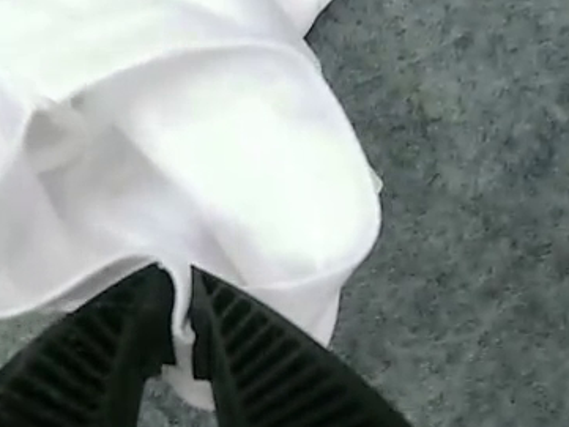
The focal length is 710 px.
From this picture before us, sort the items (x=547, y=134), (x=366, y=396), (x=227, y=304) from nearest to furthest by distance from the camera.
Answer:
(x=366, y=396)
(x=227, y=304)
(x=547, y=134)

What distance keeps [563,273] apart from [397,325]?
4.4 cm

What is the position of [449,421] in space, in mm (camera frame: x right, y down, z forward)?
(44, 55, 197)

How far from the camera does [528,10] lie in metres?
0.169

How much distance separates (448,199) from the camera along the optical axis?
178mm

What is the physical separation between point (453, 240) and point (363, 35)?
5.6cm

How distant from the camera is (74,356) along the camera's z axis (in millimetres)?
104

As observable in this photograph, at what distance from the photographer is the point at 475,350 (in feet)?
0.629

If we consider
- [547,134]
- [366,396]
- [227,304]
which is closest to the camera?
[366,396]

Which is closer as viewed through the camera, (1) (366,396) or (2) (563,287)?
(1) (366,396)

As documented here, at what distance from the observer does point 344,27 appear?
6.41 inches

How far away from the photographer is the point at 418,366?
190 mm

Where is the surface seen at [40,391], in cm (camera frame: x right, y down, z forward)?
(-3.4, 2.5, 9.7)

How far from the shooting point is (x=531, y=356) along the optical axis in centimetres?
19.5

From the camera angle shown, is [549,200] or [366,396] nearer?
[366,396]

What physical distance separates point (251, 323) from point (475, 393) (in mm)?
100

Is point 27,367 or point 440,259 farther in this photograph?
point 440,259

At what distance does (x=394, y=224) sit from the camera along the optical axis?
178 mm

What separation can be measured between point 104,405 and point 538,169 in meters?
0.126

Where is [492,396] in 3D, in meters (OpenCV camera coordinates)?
(0.055, 0.048, 0.197)

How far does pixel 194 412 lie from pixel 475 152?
0.095m

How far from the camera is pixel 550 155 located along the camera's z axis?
0.180m
